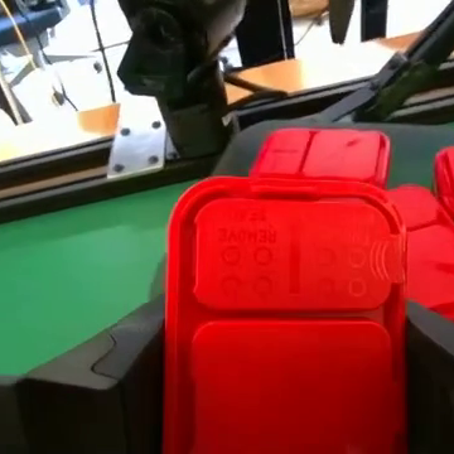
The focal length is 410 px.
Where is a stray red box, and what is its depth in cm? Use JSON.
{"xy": [284, 295], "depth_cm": 7.6}
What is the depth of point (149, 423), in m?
0.07
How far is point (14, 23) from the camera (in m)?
1.94
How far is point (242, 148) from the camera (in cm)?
31.2
